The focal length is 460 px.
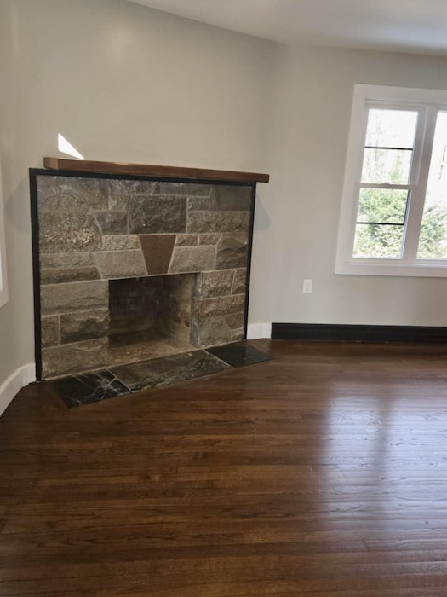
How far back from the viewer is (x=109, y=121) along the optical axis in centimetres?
291

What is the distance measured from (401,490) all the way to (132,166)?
2258 mm

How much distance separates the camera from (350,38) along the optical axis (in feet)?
10.8

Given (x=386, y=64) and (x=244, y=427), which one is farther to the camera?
(x=386, y=64)

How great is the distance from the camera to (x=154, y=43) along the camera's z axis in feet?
9.74

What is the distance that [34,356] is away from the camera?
2.93 metres

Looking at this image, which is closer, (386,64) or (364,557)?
(364,557)

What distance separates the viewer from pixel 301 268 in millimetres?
3944

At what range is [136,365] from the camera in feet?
10.8

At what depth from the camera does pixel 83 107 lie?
2.80m

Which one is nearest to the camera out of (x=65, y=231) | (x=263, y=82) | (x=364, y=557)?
(x=364, y=557)

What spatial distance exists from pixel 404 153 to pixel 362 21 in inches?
49.0

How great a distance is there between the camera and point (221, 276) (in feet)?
12.0

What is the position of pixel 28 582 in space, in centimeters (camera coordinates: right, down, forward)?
(-63, 92, 153)

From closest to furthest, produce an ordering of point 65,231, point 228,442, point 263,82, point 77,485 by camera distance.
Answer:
point 77,485
point 228,442
point 65,231
point 263,82

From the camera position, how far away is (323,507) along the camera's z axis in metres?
1.96

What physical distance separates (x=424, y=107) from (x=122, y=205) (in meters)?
2.59

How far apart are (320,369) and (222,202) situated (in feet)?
4.72

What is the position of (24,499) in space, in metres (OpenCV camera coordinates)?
(-0.81, 0.82, 1.92)

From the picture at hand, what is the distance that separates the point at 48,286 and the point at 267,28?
7.42 ft

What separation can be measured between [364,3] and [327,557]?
2.79 meters

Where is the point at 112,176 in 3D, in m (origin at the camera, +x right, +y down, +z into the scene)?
(-0.70, -0.77, 2.93)

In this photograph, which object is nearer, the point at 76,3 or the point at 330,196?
the point at 76,3
